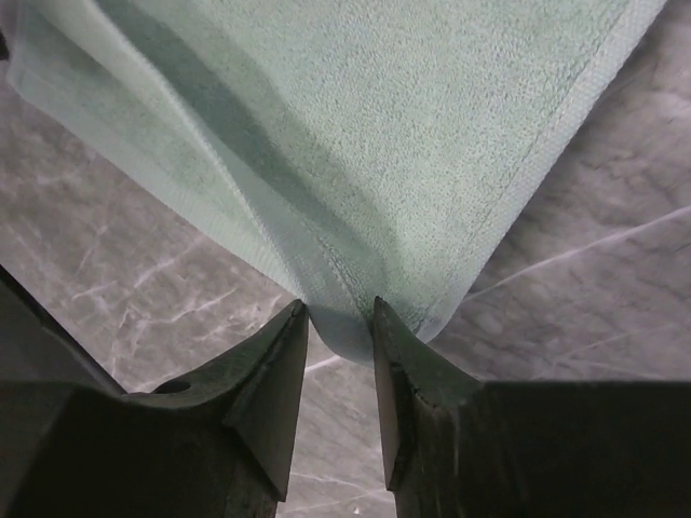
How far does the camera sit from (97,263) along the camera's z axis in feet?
0.82

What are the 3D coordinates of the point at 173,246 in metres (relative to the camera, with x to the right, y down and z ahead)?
(-0.094, -0.005, 0.219)

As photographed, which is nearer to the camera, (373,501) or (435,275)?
(435,275)

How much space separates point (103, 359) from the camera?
10.97 inches

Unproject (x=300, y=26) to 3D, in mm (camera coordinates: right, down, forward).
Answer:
(-19, -83, 153)

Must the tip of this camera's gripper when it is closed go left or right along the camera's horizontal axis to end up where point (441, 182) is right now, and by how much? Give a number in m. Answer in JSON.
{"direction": "right", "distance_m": 0.036}

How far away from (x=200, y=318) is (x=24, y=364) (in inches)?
7.73

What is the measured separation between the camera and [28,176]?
0.25m

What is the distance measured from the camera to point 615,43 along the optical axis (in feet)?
0.38

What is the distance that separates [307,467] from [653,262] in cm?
19.0

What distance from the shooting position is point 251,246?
0.20m

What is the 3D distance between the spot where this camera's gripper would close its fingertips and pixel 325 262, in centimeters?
2.5

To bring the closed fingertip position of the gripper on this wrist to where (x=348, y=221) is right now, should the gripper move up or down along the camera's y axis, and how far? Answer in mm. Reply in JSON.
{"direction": "up", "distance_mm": 32}

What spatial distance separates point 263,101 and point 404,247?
80 millimetres

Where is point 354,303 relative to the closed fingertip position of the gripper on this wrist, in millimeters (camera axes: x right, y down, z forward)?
(6, 0, 16)

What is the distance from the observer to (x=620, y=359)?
14.6 centimetres

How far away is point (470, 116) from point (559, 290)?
0.222ft

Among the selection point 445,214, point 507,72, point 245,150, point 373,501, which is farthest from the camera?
point 373,501

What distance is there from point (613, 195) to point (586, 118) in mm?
26

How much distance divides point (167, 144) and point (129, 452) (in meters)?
0.19

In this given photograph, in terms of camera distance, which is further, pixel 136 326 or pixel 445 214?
pixel 136 326

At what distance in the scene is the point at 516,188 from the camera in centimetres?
13.9

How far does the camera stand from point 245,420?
6.6cm

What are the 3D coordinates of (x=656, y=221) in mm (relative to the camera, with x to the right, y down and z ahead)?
(94, -11, 130)

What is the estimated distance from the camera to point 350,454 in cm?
21.2

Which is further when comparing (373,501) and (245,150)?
(373,501)

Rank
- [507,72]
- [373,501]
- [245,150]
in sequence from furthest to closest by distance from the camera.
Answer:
1. [373,501]
2. [245,150]
3. [507,72]
